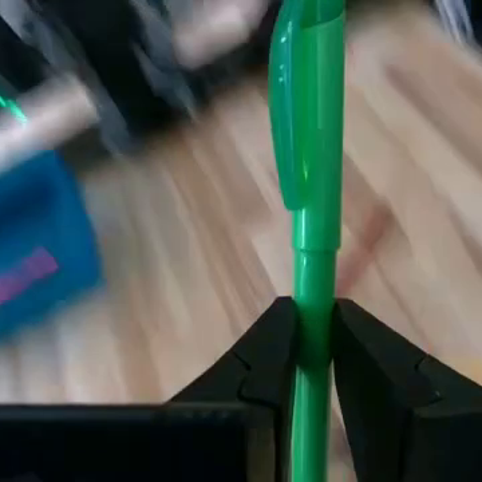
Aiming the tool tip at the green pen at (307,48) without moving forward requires 0cm left and 6cm up.
